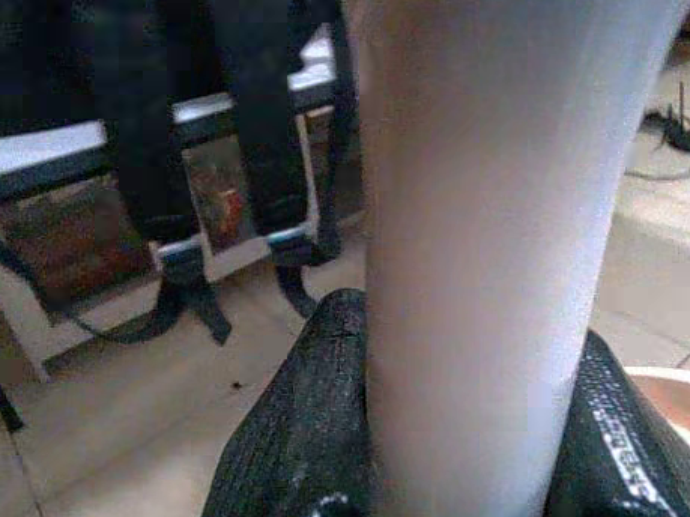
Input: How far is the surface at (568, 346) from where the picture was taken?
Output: About 5.7 centimetres
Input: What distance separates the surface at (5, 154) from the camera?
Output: About 41.5 centimetres
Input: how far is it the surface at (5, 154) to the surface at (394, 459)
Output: About 42.7 centimetres
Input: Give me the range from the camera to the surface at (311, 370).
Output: About 6.7 centimetres
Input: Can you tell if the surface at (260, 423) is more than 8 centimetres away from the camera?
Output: No
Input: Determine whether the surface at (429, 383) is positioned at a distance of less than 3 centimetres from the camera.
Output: No
